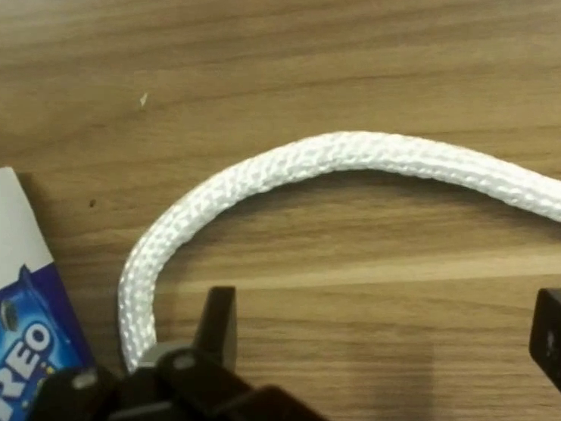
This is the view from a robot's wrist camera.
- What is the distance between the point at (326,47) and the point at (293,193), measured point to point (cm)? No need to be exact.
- 5 centimeters
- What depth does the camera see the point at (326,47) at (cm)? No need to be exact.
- 20 centimeters
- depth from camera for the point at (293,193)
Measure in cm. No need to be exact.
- 21 centimeters
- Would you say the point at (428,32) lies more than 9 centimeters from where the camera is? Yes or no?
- Yes
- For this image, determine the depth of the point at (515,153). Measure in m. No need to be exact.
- 0.20 meters
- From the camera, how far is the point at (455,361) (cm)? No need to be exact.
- 22 centimeters
